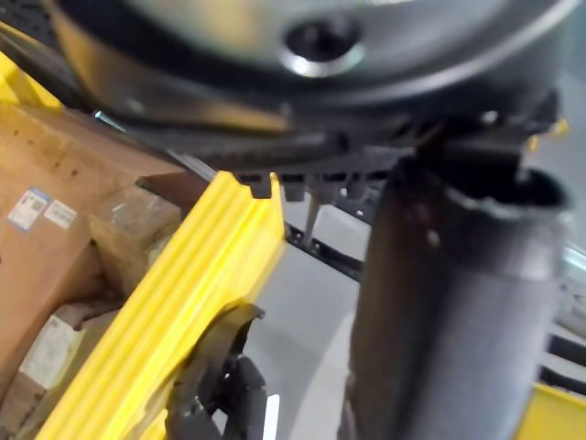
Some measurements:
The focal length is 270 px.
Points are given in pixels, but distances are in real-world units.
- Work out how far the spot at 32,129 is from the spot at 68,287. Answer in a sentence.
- The real-world distance between the spot at 32,129 and the spot at 68,287 is approximately 0.240 metres.
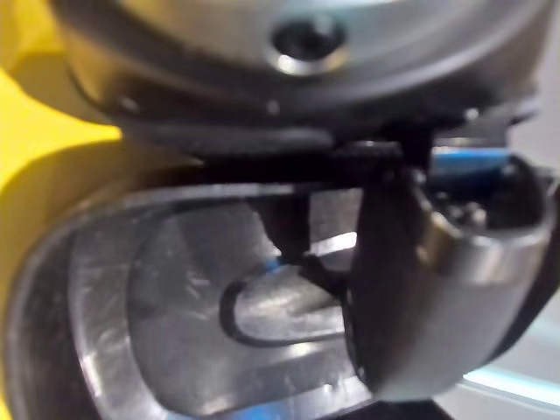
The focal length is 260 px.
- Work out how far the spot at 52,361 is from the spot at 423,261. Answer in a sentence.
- The real-world distance between the spot at 52,361 and the spot at 423,261 is approximately 0.087 metres.
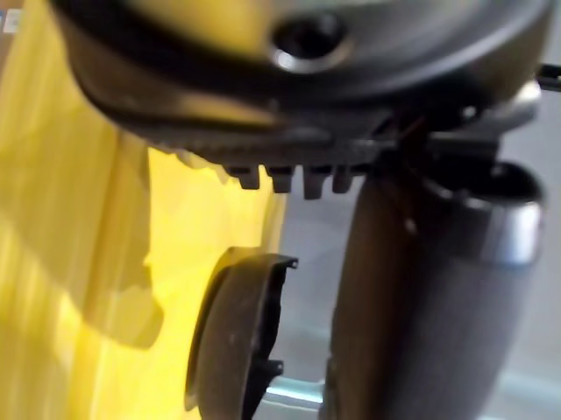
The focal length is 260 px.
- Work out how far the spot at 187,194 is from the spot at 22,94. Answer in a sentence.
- The real-world distance between the spot at 187,194 and the spot at 22,94 is approximately 0.073 metres.
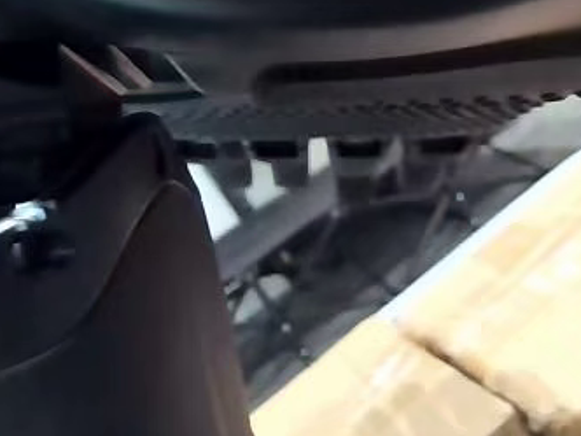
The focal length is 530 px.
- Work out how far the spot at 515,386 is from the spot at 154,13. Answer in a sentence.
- The real-world distance between the spot at 515,386 and the spot at 154,13 is approximately 0.196 metres.
